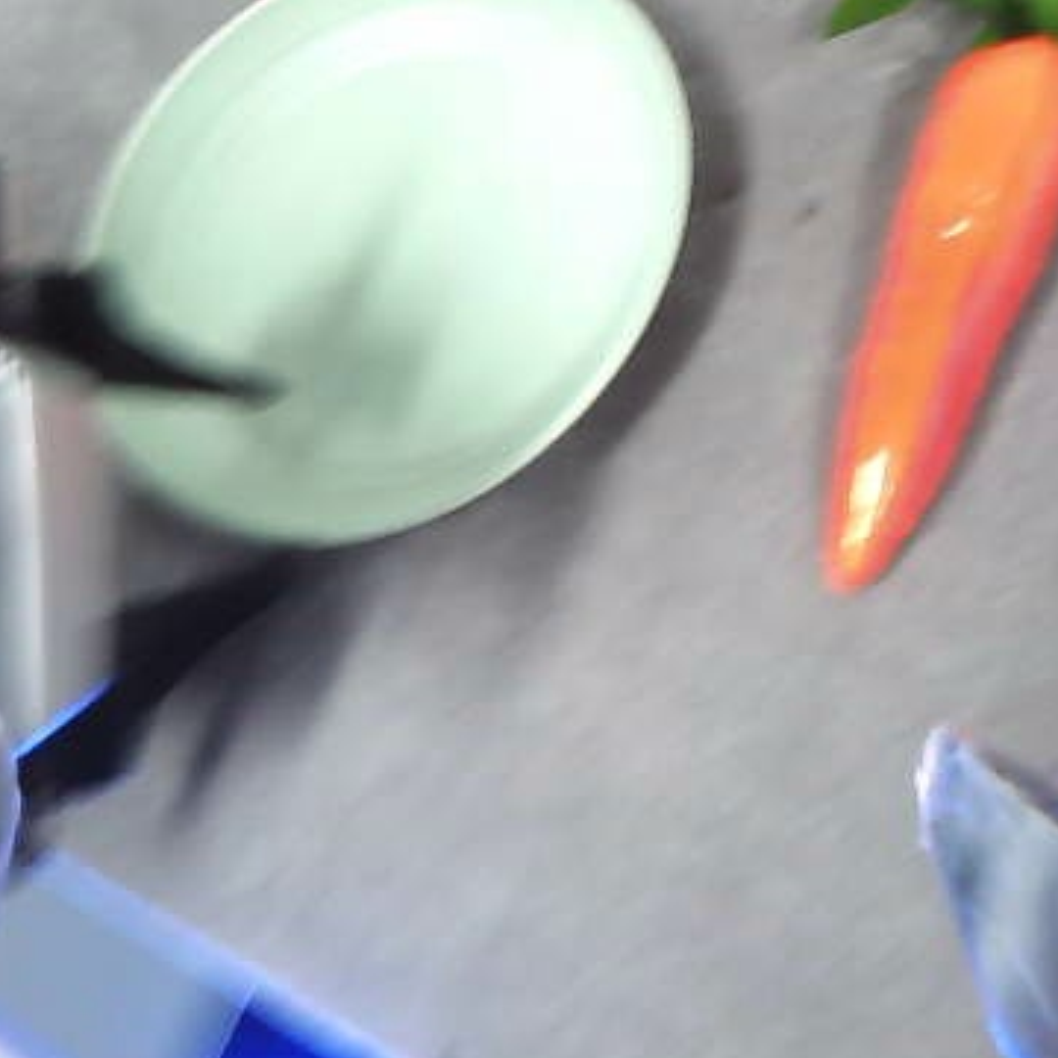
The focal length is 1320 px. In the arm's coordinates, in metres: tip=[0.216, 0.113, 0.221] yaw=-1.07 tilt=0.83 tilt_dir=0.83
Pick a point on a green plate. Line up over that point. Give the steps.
Green plate: pixel (401, 198)
Spot straight below the gripper: (758, 947)
Gap right in the picture: about -0.096 m
Gap up in the picture: about 0.229 m
Picture right, in the arm's axes = (cos(yaw), sin(yaw)) = (cos(-1.07), sin(-1.07)) = (0.480, -0.877)
Picture up, in the arm's axes = (-sin(yaw), cos(yaw)) = (0.877, 0.480)
Move = gap right * picture right + gap up * picture up = -0.096 * (0.480, -0.877) + 0.229 * (0.877, 0.480) = (0.155, 0.194) m
Target = tip + move = (0.216, 0.113) + (0.155, 0.194) = (0.371, 0.307) m
Length of the move = sqrt(0.155^2 + 0.194^2) = 0.248 m
Lined up to begin with (within 0.02 m)? 0.248 >= 0.02, so no
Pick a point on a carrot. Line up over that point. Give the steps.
Carrot: pixel (1000, 154)
Spot straight below the gripper: (758, 947)
Gap right in the picture: about 0.077 m
Gap up in the picture: about 0.178 m
Picture right, in the arm's axes = (cos(yaw), sin(yaw)) = (cos(-1.07), sin(-1.07)) = (0.480, -0.877)
Picture up, in the arm's axes = (-sin(yaw), cos(yaw)) = (0.877, 0.480)
Move = gap right * picture right + gap up * picture up = 0.077 * (0.480, -0.877) + 0.178 * (0.877, 0.480) = (0.193, 0.018) m
Target = tip + move = (0.216, 0.113) + (0.193, 0.018) = (0.409, 0.131) m
Length of the move = sqrt(0.193^2 + 0.018^2) = 0.194 m
Lined up to begin with (within 0.02 m)? 0.194 >= 0.02, so no
